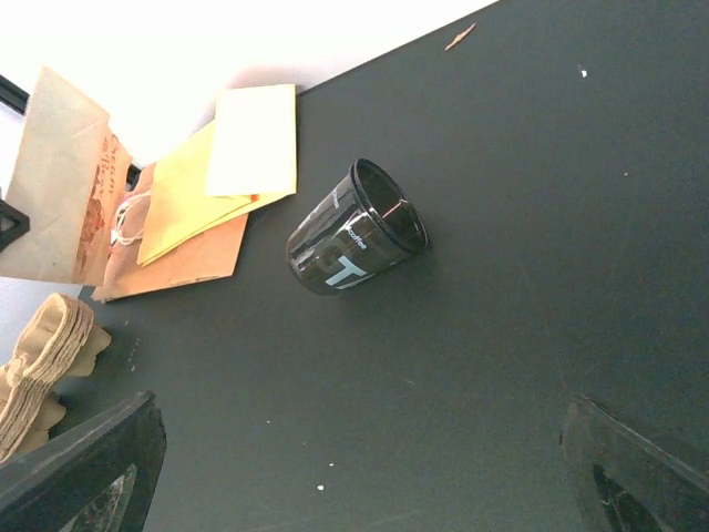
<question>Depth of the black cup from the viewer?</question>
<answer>About 0.310 metres from the camera.</answer>
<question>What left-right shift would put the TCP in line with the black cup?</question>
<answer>About 0.005 metres to the right.</answer>
